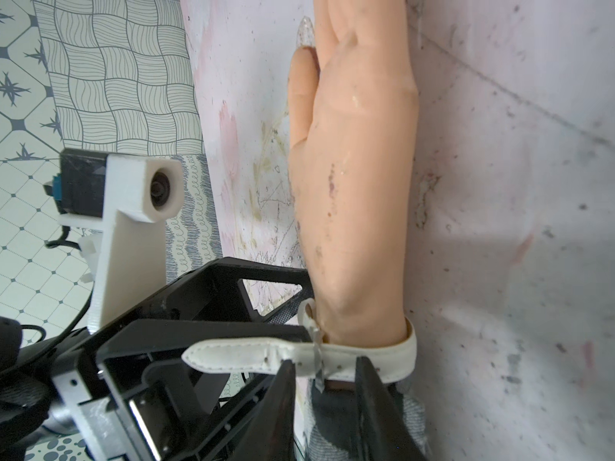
point (160, 51) z distance from camera:
59 centimetres
camera depth of point (152, 178):
13 centimetres
distance from camera to point (157, 369):
11 centimetres
